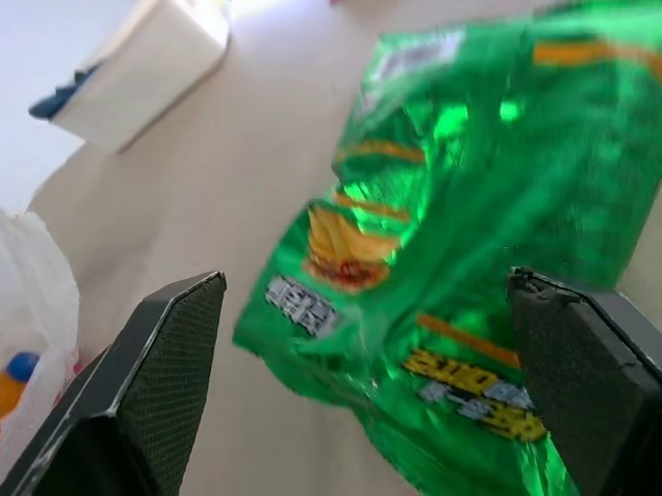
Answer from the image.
Prompt: The spot at x=164, y=376 is it farther from camera than the spot at x=323, y=236?
Response: no

Prompt: The spot at x=150, y=28 is it farther from camera than the spot at x=402, y=391?
Response: yes

Prompt: The spot at x=546, y=427 is it farther from camera than the spot at x=411, y=437?
Response: no

Prompt: What is the depth value of the spot at x=158, y=451?
Response: 6 cm

Prompt: How long would a straight line from the spot at x=164, y=376 to the spot at x=411, y=437 be?
Response: 8 cm

